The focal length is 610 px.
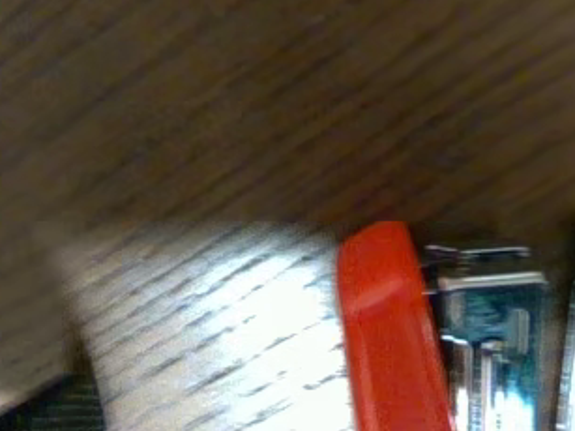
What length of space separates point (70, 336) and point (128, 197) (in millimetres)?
25

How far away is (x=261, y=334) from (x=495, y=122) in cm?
4.7

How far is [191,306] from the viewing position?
0.09 meters

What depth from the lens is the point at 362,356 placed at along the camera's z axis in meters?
0.07

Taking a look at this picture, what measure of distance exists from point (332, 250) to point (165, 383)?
35 mm

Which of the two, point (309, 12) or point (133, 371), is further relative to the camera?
point (133, 371)

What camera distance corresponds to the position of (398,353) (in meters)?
0.07

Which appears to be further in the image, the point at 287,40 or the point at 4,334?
the point at 4,334

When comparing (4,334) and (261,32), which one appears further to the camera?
(4,334)

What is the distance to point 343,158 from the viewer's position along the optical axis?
3.23 inches

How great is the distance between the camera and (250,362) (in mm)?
97

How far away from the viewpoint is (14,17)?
0.253 ft

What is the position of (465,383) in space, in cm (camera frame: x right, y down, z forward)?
(2.3, 2.2, 7.7)

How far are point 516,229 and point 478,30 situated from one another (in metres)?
0.03

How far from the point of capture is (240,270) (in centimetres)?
9.0

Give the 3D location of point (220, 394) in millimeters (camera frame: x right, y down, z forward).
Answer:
(-10, 29, 100)

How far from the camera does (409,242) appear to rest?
80mm

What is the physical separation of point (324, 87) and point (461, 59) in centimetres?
1.8

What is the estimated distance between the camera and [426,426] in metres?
0.07

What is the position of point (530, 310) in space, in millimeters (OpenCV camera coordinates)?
(30, 12, 72)

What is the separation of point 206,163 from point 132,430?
0.05m
